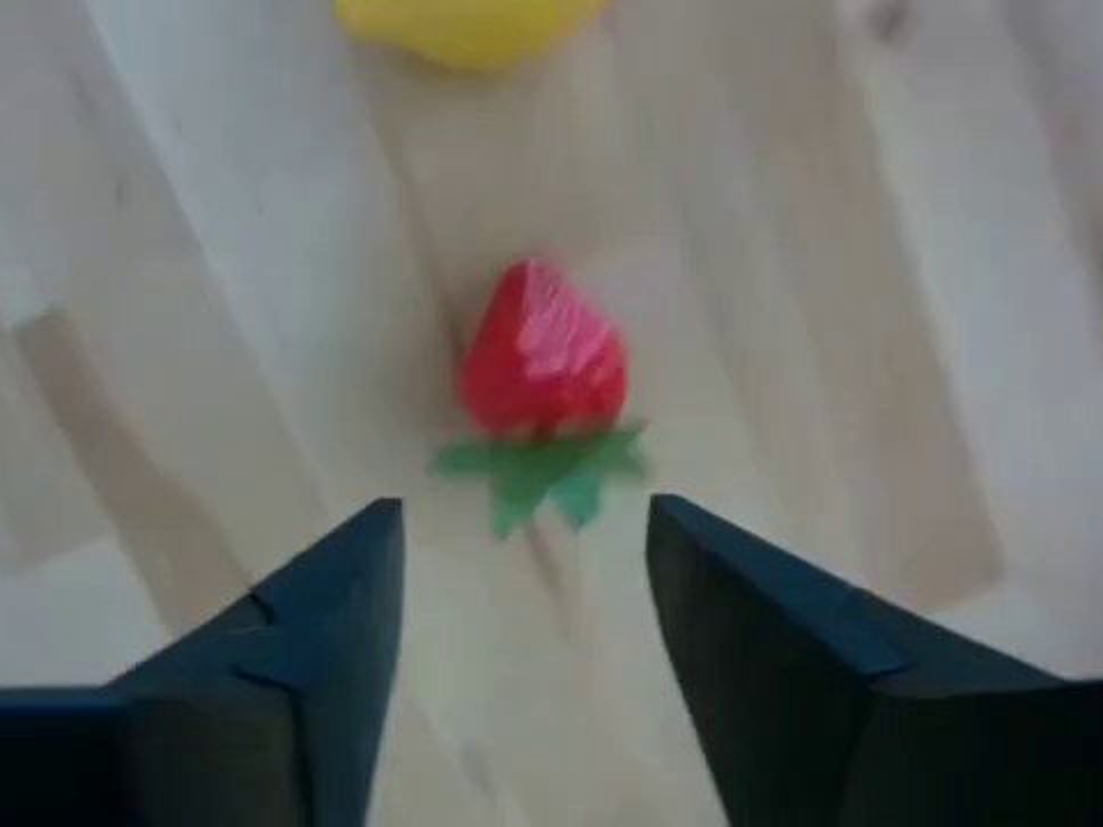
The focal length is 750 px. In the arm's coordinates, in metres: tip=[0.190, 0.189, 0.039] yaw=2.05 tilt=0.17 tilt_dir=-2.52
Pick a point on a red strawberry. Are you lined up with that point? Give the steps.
Red strawberry: pixel (545, 368)
Where the gripper would land: (527, 454)
Error right in the image ≈ 0.002 m
Error up in the image ≈ 0.021 m
Image right, in the arm's axes = (cos(yaw), sin(yaw)) = (cos(2.05), sin(2.05)) = (-0.461, 0.887)
Image up, in the arm's axes = (-sin(yaw), cos(yaw)) = (-0.887, -0.461)
Move = error right × image right + error up × image up = 0.002 × (-0.461, 0.887) + 0.021 × (-0.887, -0.461) = (-0.020, -0.008) m
Goal = tip + move = (0.190, 0.189) + (-0.020, -0.008) = (0.170, 0.181) m
Distance to move = √((-0.020)² + (-0.008)²) = 0.022 m
Lined up (within 0.02 m)? 0.022 ≥ 0.02, so no
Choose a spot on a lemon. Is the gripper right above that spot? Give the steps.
Lemon: pixel (472, 42)
Where the gripper would land: (527, 454)
Error right in the image ≈ -0.011 m
Error up in the image ≈ 0.074 m
Image right, in the arm's axes = (cos(yaw), sin(yaw)) = (cos(2.05), sin(2.05)) = (-0.461, 0.887)
Image up, in the arm's axes = (-sin(yaw), cos(yaw)) = (-0.887, -0.461)
Move = error right × image right + error up × image up = -0.011 × (-0.461, 0.887) + 0.074 × (-0.887, -0.461) = (-0.061, -0.044) m
Goal = tip + move = (0.190, 0.189) + (-0.061, -0.044) = (0.129, 0.145) m
Distance to move = √((-0.061)² + (-0.044)²) = 0.075 m
Lined up (within 0.02 m)? 0.075 ≥ 0.02, so no
